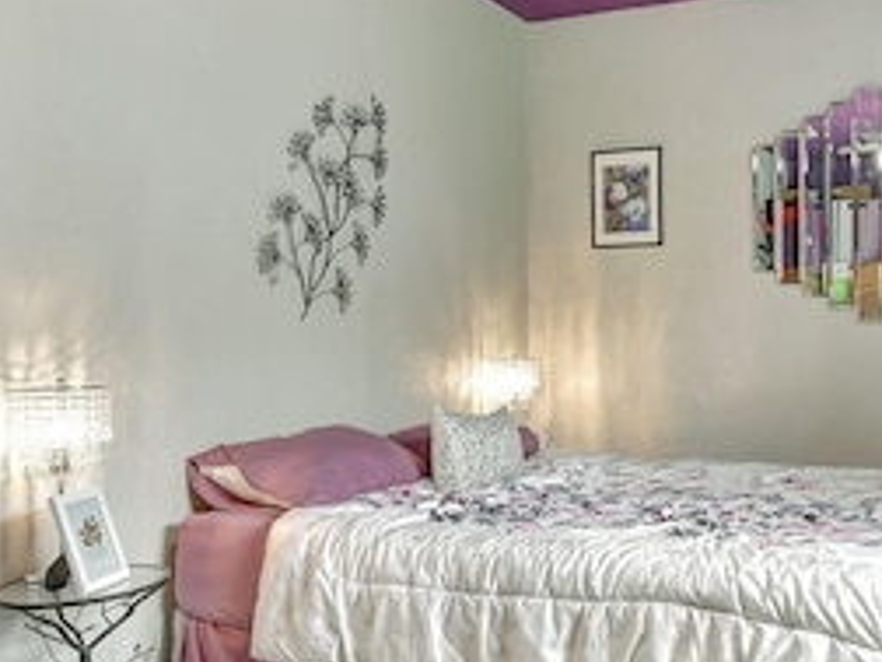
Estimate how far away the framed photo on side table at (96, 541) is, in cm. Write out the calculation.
Edges: (71, 489), (107, 592)
Physical span: about 25.3 cm
Span in pixels = sqrt((107 - 71)^2 + (592 - 489)^2) = 109 px
Focal length: about 1010 px
Depth = focal length * physical span / span in pixels = 1010 * 25.3 / 109 = 234.4 cm
